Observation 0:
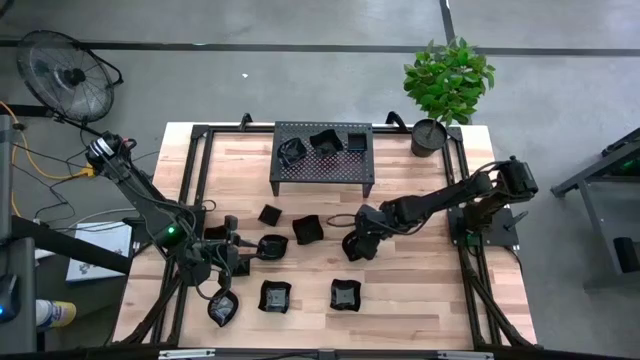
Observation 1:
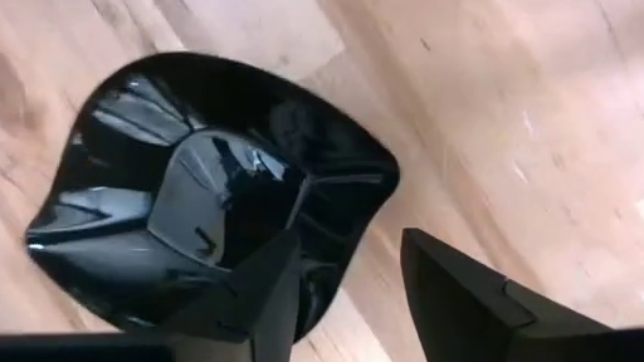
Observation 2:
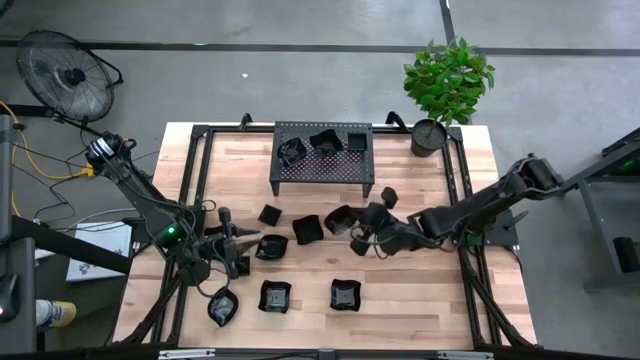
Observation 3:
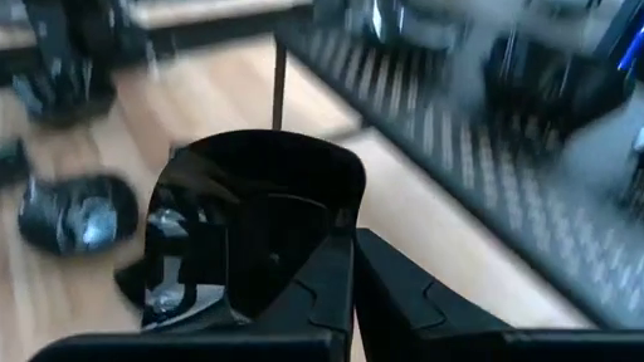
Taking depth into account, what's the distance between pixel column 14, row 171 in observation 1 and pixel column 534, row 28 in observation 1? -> 7.2 inches
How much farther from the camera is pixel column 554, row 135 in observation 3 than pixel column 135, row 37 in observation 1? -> 4.9 inches
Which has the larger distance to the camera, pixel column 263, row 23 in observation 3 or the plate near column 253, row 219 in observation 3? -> pixel column 263, row 23 in observation 3
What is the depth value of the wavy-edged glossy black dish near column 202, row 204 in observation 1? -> 4.8 inches
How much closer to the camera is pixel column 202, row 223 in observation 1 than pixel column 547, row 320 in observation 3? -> 7.8 inches
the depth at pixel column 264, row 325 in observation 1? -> 2.6 inches
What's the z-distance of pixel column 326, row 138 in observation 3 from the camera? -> 18.0 inches
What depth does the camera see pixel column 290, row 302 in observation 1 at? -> 3.5 inches
